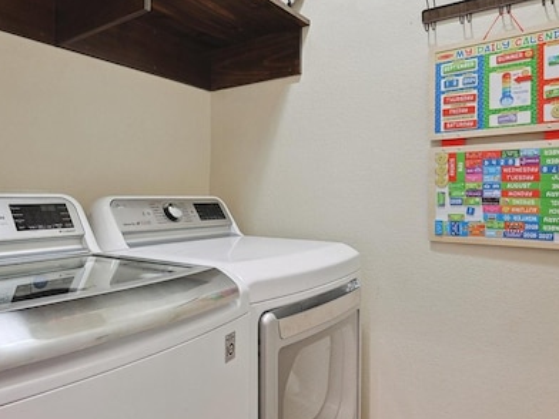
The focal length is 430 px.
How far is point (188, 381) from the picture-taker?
26.0 inches

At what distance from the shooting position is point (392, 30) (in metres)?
1.35

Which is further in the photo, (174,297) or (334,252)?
(334,252)

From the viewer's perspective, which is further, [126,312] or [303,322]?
[303,322]

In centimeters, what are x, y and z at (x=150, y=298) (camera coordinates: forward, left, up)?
(64, 20, -13)

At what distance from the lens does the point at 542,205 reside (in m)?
1.17

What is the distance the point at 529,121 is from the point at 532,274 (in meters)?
0.38

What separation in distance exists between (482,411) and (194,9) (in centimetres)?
142

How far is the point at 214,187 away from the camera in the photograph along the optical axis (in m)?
1.76

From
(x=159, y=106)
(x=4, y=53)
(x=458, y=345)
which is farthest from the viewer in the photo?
(x=159, y=106)

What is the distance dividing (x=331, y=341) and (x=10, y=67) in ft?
3.65

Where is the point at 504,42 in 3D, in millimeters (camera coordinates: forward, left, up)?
(1199, -562, 431)

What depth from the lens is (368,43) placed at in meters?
1.39

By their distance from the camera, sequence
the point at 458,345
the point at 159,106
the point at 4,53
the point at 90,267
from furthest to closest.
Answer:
the point at 159,106
the point at 458,345
the point at 4,53
the point at 90,267

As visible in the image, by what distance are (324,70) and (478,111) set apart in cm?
48

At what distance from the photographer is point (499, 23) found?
121 cm

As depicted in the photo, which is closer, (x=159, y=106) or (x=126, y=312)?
(x=126, y=312)

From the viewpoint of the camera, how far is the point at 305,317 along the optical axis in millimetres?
953

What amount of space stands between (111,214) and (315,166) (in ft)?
2.28

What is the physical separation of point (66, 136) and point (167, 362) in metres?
0.88

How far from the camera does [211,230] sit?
4.71 feet

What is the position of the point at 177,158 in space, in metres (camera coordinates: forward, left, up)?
(1.62, 0.39, 0.19)

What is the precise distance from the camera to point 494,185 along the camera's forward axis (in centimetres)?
123
